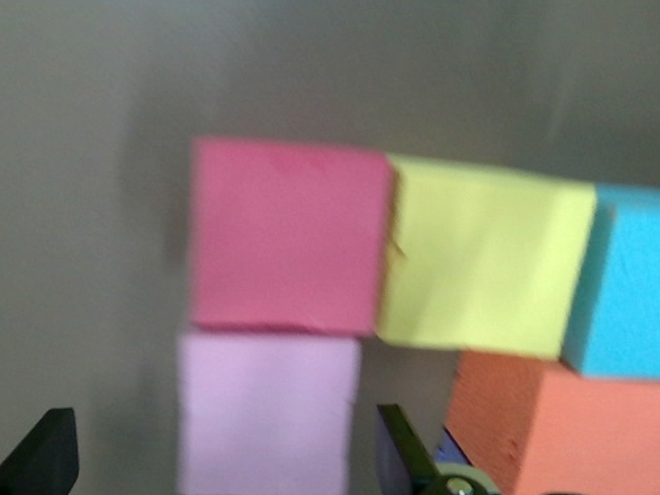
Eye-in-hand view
Q1. For this image, determine the depth of the red block at (546, 428). Roughly is fine.
A1. I'd estimate 18 cm.

Q2. For this image, determine the depth of the pink block at (290, 218). Roughly is fine.
A2. I'd estimate 16 cm.

Q3. Does the pink block at (290, 218) appear on the right-hand side relative to the gripper? True or false?
A3. true

Q4. You're trying to reach the red block at (546, 428). Move left or right?
A4. Right for the red block at (546, 428).

Q5. Tell me whether the hand should shift up or down, as the wrist camera sees it, to point at the red block at (546, 428).
A5. Should be down.

Q6. up or down in the cam view to aim at the pink block at (290, 218)
A6. Move the hand up.

